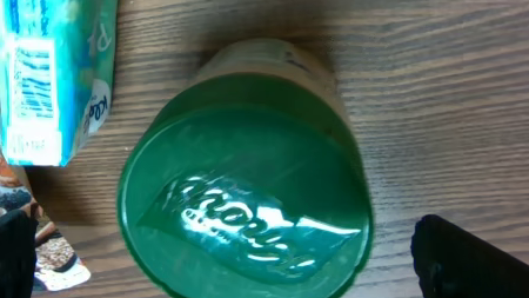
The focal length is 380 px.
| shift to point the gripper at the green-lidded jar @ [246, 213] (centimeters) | right 0.3 and up 0.5 |
